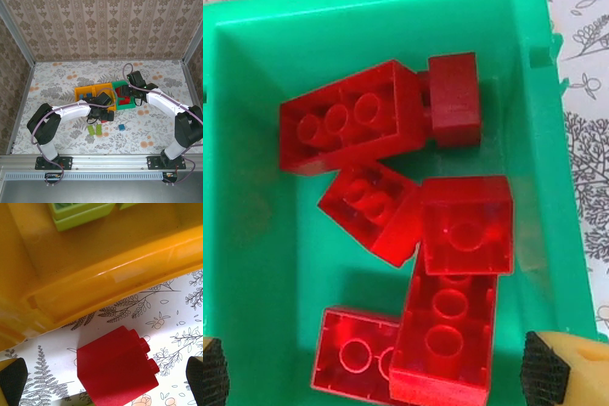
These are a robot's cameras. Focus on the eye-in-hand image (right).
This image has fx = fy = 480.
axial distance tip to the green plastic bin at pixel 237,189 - 3 inches
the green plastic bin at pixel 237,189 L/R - Left
